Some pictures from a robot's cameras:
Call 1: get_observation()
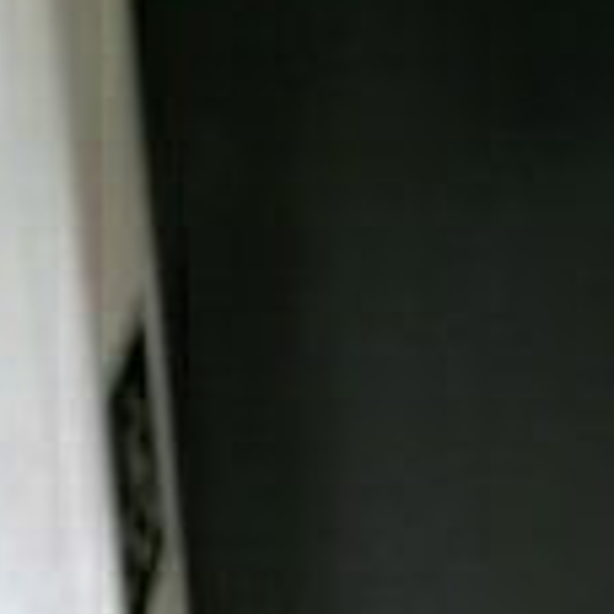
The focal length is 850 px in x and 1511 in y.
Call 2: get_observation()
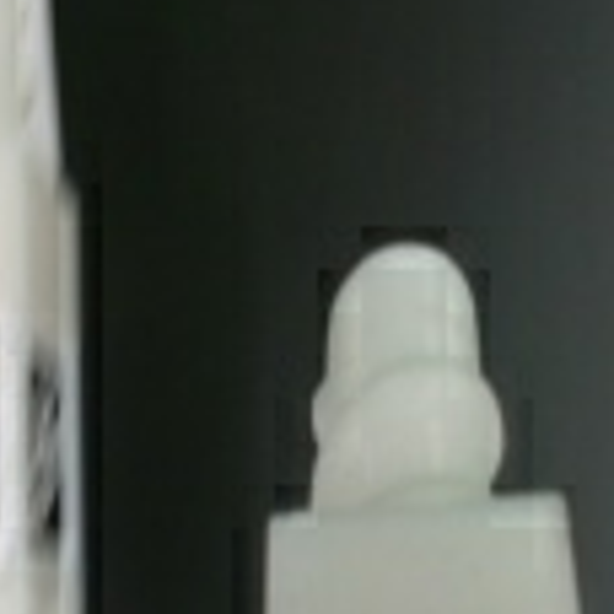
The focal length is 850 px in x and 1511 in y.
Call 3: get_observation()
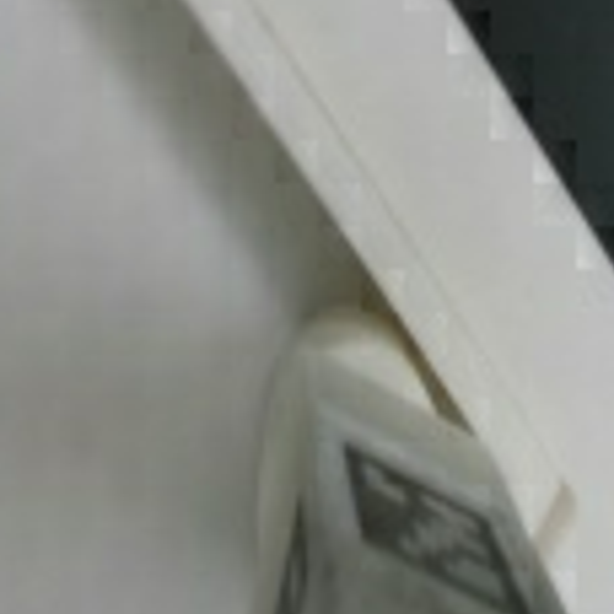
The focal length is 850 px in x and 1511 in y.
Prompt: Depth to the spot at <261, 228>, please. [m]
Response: Approx. 0.163 meters

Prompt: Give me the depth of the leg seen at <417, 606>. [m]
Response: Approx. 0.081 meters

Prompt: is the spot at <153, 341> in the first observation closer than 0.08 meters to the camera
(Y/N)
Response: N

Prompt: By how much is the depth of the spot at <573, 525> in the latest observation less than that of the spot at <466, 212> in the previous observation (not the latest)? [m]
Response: 0.033 meters

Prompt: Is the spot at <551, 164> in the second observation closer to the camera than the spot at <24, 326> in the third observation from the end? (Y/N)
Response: N

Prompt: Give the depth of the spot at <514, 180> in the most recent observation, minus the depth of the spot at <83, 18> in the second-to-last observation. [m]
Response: -0.046 meters

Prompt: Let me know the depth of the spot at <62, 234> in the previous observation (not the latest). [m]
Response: Approx. 0.152 meters

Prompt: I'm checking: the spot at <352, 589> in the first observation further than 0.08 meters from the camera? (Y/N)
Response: Y

